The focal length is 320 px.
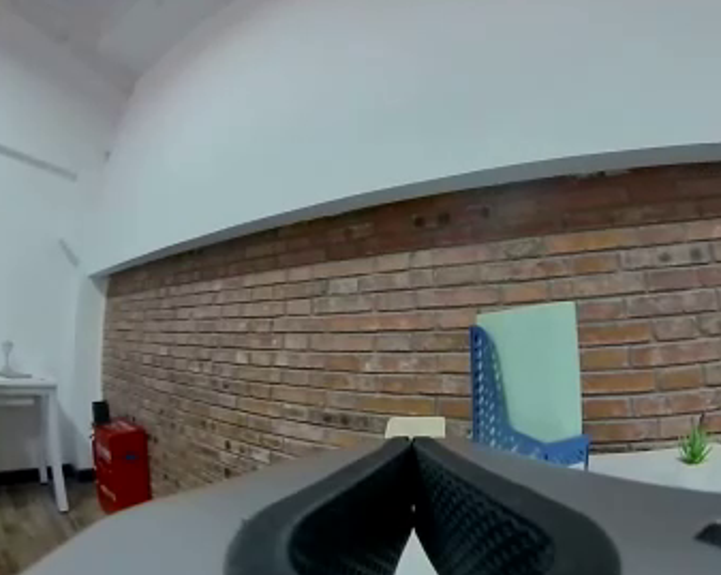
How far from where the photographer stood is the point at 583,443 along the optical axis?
37.5 cm

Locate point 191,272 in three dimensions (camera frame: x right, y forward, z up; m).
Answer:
(-0.798, 1.480, 0.068)

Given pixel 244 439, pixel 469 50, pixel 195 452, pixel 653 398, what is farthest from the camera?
pixel 195 452

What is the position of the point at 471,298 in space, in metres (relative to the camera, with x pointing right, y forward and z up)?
(0.290, 0.812, -0.029)

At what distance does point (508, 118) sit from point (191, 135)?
4.734 ft

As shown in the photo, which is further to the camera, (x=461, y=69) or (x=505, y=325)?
(x=461, y=69)

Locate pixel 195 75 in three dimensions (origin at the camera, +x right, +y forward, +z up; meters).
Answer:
(-0.974, 1.593, 1.184)

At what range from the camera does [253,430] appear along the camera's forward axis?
1.146 m

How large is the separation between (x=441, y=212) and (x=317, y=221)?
1.457 feet

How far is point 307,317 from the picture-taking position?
1.079 meters

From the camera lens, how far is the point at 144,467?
151.4 cm

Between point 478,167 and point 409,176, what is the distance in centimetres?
17.8

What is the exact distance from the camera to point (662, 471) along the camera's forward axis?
0.402 metres

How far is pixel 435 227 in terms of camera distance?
2.923 feet

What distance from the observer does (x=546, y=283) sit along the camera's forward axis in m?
0.717

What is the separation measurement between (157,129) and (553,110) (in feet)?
6.753

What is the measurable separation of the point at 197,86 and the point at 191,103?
11.2cm

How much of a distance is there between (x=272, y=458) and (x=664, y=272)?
1328 millimetres

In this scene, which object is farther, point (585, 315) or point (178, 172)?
point (178, 172)

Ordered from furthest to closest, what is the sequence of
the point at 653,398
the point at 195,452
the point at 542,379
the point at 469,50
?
the point at 195,452, the point at 469,50, the point at 653,398, the point at 542,379

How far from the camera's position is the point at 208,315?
4.475 feet

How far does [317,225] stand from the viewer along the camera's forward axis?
1.113 metres

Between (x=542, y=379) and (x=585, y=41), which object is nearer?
(x=542, y=379)
